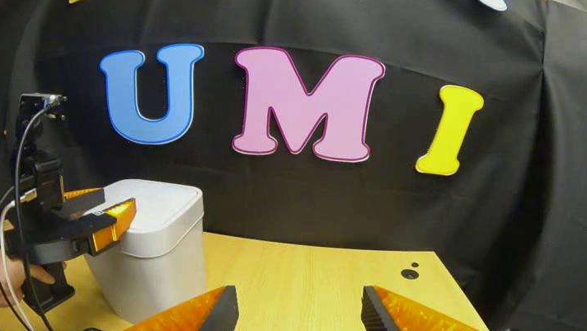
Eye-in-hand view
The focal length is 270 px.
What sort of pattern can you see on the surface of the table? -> Light wood grain
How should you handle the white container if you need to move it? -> Grip it firmly and keep it upright
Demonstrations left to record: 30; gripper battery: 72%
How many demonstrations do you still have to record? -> 30 demonstrations
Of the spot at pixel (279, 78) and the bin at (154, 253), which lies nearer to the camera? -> The bin at (154, 253).
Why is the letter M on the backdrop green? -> The letter M isn't green; it's pink with a darker border.
